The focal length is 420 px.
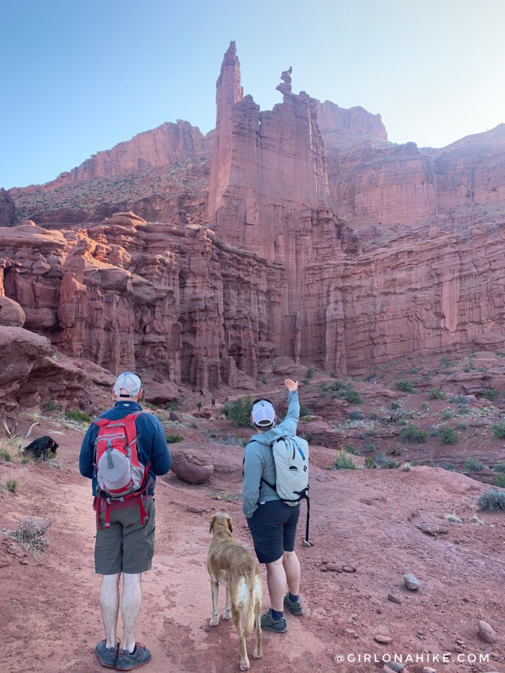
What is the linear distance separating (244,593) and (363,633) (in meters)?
1.27

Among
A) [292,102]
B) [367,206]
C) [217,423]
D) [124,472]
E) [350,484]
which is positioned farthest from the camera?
[367,206]

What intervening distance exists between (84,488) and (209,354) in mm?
27031

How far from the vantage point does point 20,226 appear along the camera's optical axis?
83.2 feet

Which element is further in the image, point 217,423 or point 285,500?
point 217,423

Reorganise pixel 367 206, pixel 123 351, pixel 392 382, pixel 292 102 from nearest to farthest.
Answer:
pixel 123 351
pixel 392 382
pixel 292 102
pixel 367 206

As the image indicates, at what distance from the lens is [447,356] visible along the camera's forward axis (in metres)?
36.9

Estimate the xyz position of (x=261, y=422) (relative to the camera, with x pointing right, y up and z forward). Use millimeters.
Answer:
(72, -695, 3398)

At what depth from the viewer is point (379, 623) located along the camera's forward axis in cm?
359

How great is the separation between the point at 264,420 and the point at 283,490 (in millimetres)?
550

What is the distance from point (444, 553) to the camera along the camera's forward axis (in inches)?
220

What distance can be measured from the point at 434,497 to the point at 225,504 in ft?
15.5

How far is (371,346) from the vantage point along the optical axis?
41.9m

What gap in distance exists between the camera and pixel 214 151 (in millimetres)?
49250

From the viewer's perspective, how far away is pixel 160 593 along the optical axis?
3.87 meters

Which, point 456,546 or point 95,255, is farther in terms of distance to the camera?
point 95,255

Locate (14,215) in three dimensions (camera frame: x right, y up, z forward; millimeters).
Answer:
(-30348, 15489, 53594)

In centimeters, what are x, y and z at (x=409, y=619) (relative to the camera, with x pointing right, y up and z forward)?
(138, -249, 370)

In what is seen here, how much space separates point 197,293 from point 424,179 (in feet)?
152

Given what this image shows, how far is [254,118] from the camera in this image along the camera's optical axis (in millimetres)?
47719

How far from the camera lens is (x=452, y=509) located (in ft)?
27.5

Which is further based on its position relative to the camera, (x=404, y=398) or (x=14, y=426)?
(x=404, y=398)

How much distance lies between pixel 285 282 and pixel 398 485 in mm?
35832
